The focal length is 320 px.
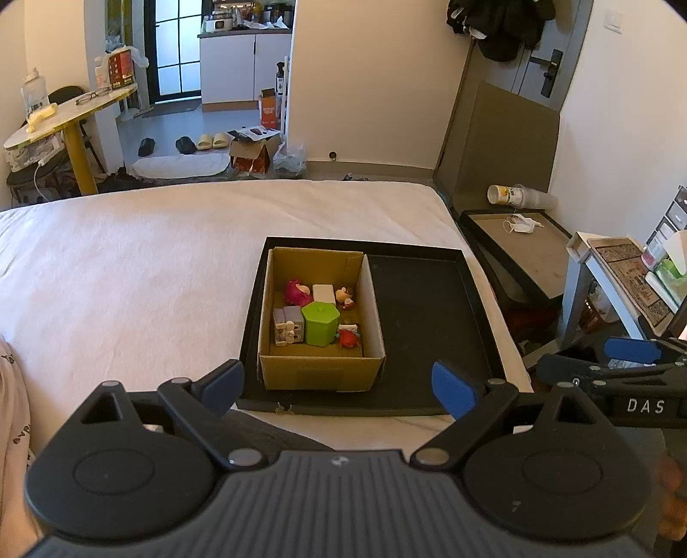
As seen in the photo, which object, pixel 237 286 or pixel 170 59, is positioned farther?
pixel 170 59

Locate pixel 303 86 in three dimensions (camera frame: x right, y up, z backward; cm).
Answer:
(-17.7, 100.1, -136.4)

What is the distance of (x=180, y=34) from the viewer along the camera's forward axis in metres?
2.03

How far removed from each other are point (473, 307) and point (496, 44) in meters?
1.17

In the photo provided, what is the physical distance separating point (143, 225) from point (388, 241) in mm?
563

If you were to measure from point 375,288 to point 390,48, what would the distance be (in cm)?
136.9

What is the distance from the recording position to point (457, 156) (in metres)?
1.56

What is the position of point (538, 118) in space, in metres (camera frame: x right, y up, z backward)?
(0.649, 0.551, -0.783)

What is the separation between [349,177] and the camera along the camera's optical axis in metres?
1.65

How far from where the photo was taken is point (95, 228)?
2.019 feet

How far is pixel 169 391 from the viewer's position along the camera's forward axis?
8.1 cm

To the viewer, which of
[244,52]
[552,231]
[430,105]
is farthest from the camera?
[244,52]

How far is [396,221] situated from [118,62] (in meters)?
1.09

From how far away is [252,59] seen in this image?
205.3cm

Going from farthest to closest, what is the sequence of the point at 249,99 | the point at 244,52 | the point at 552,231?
the point at 249,99 → the point at 244,52 → the point at 552,231

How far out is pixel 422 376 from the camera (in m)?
0.46

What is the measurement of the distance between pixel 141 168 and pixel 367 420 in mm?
1952

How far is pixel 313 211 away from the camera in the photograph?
71.8 cm

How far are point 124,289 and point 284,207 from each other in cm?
39.7

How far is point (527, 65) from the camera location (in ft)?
2.87

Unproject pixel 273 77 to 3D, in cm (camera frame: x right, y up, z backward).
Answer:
(-54.5, 174.6, -220.4)

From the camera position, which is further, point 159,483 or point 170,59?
point 170,59

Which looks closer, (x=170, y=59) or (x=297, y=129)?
(x=297, y=129)
